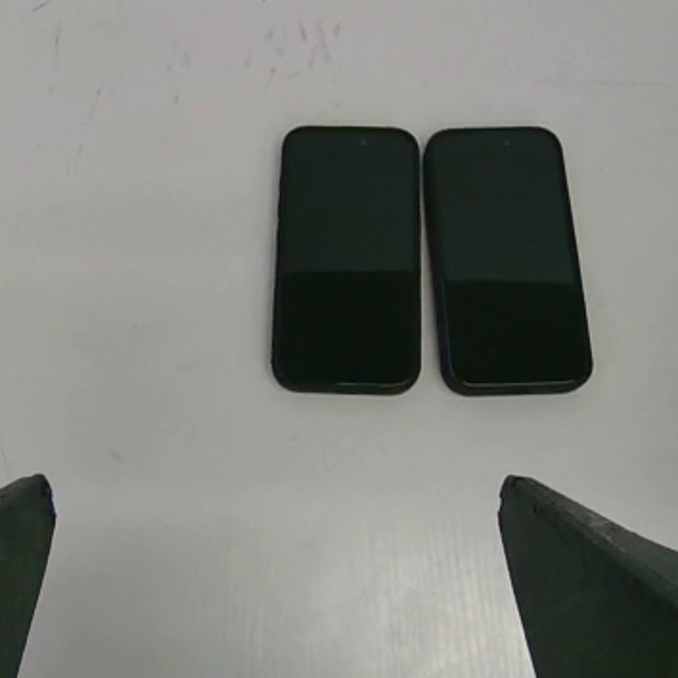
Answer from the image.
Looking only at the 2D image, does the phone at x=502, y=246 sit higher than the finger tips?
Yes.
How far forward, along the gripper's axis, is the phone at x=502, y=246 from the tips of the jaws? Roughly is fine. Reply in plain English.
Roughly 24 cm.
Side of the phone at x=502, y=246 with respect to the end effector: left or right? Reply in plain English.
That's right.
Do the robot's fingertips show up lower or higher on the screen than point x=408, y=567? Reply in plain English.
In the camera image, the robot's fingertips appear higher than point x=408, y=567.
